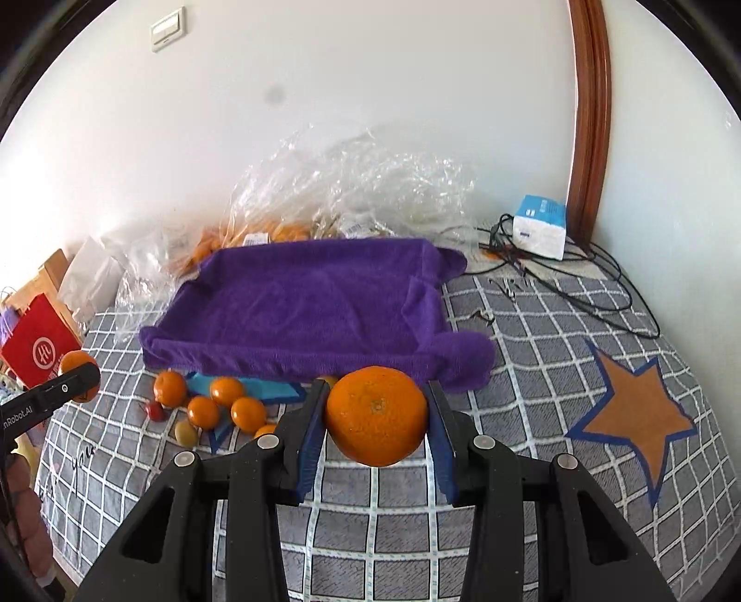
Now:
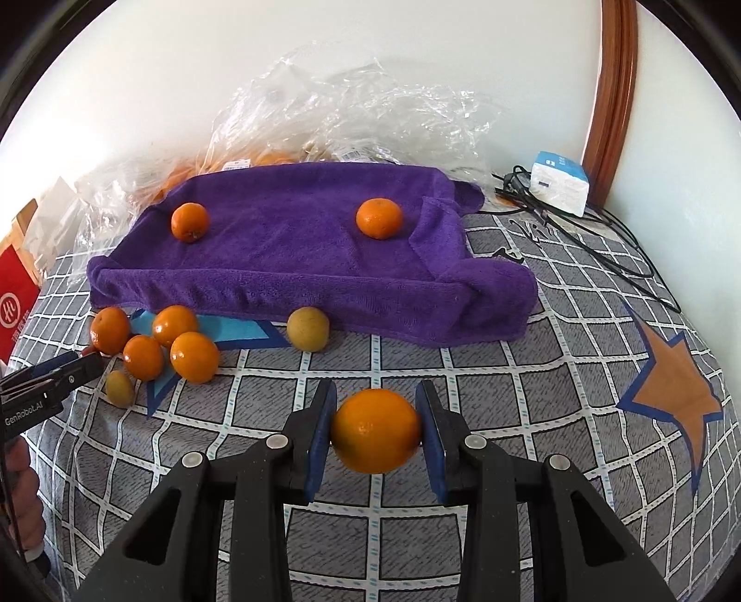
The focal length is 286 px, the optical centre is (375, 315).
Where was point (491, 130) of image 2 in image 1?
[476, 186]
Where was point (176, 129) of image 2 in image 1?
[196, 197]
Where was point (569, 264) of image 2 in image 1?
[539, 314]
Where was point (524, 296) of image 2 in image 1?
[481, 359]
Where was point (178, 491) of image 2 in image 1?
on the gripper
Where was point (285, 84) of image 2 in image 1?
[290, 161]
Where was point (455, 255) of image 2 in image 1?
[431, 329]
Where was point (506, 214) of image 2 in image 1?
[486, 273]
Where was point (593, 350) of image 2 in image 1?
[548, 391]
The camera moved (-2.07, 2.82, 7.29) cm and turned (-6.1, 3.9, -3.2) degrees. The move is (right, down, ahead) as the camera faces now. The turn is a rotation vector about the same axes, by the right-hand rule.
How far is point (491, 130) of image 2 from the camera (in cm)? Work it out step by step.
In image 1: (476, 186)
Lens distortion: too large to triangulate
Depth by eye ≈ 38.8 cm
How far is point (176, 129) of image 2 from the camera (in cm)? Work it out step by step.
In image 1: (196, 197)
Lens distortion: too large to triangulate
Depth by eye ≈ 34.6 cm
